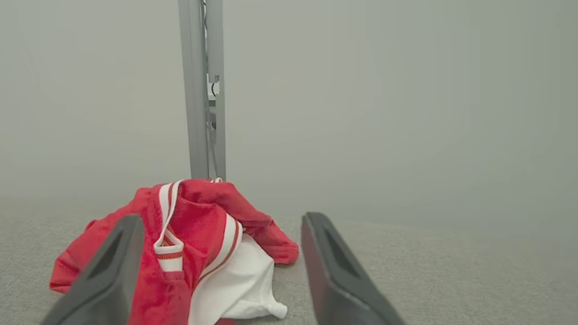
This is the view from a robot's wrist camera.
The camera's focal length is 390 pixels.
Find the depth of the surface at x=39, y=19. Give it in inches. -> 27.4 in.
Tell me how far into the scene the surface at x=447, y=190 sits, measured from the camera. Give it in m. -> 0.755 m.
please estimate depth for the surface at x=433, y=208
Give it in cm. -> 76.8 cm.
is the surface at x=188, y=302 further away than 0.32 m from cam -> No.
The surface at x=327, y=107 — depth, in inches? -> 28.6 in.
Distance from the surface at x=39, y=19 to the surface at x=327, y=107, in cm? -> 57.1 cm.
